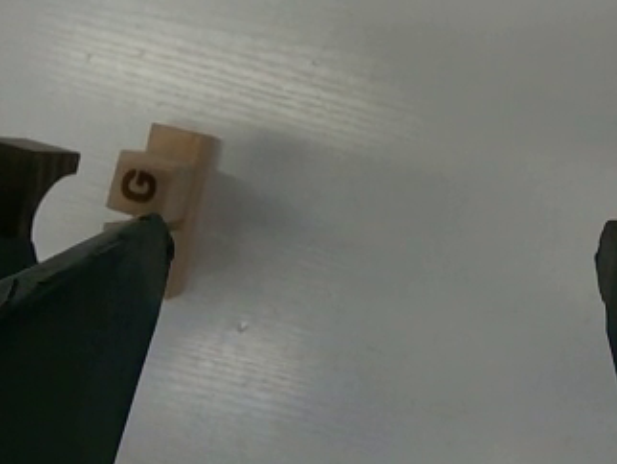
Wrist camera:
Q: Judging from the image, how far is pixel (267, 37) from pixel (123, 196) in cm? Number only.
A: 11.2
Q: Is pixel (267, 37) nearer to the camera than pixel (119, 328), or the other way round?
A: pixel (119, 328)
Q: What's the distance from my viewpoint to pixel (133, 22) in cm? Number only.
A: 42.2
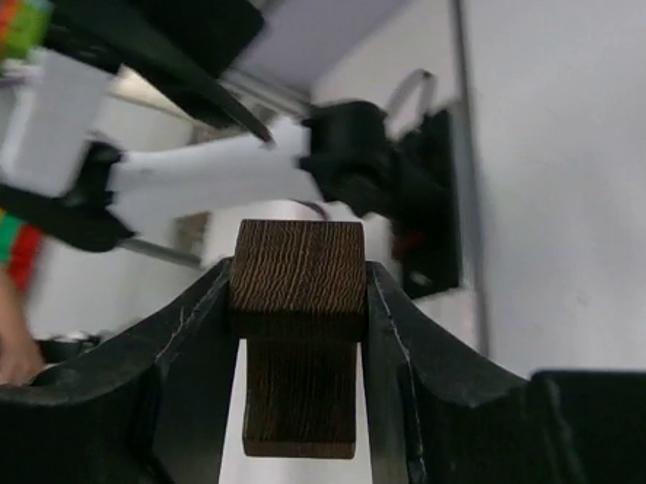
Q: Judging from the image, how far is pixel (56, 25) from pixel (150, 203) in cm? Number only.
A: 18.8
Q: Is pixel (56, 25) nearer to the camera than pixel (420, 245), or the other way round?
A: pixel (56, 25)
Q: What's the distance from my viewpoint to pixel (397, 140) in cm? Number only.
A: 62.5
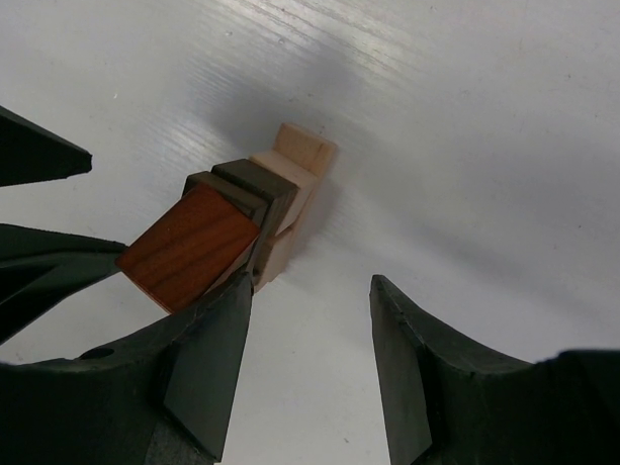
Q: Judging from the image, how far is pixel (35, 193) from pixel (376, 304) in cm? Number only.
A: 28.1
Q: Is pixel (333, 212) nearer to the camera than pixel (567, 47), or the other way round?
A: pixel (567, 47)
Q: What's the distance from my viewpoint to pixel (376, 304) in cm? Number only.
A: 12.7
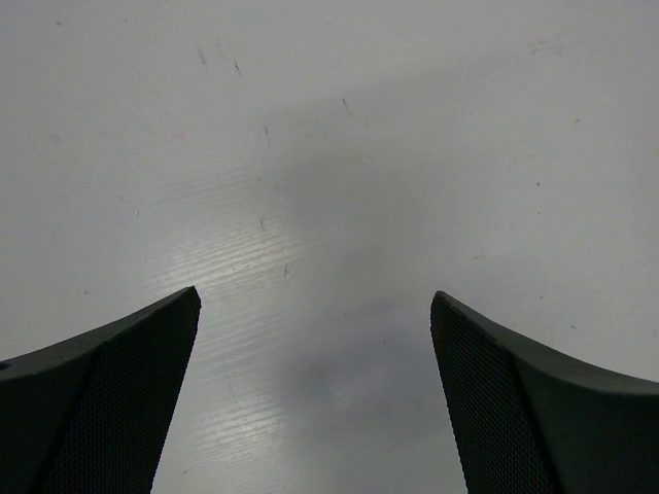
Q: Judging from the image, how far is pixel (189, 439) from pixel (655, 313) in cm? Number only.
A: 35.6
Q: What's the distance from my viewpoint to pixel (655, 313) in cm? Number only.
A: 30.4
